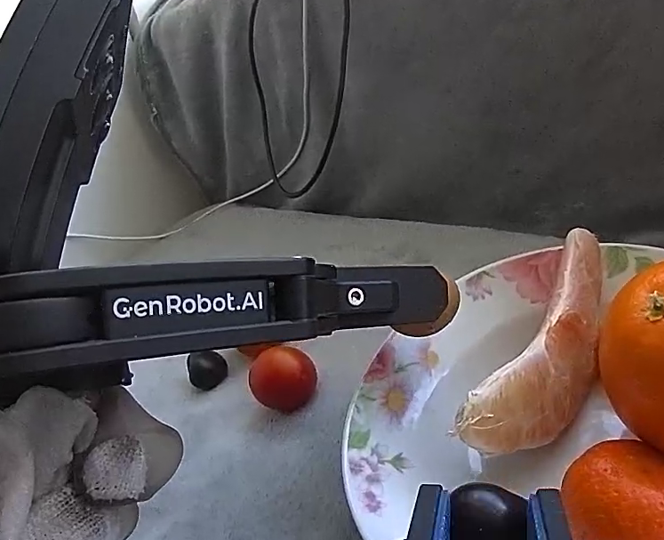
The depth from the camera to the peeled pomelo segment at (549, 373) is 18 cm.
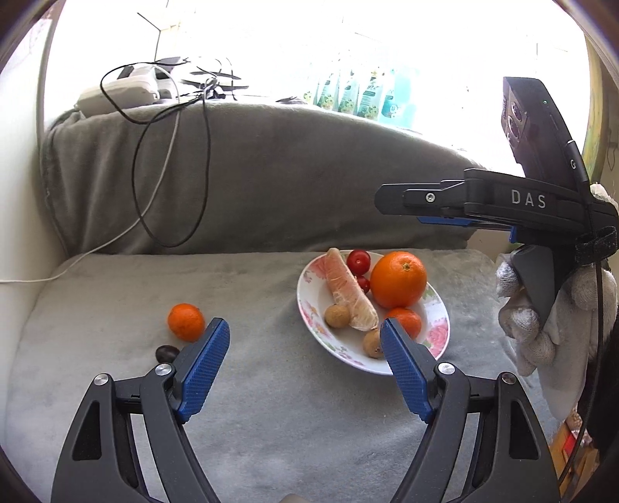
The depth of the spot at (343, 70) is 54 cm.
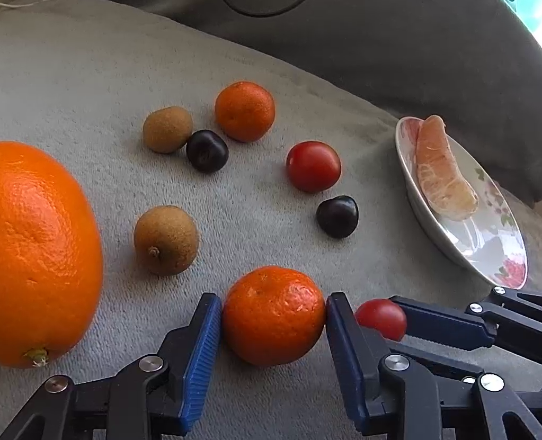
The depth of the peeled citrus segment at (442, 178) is 24 cm.
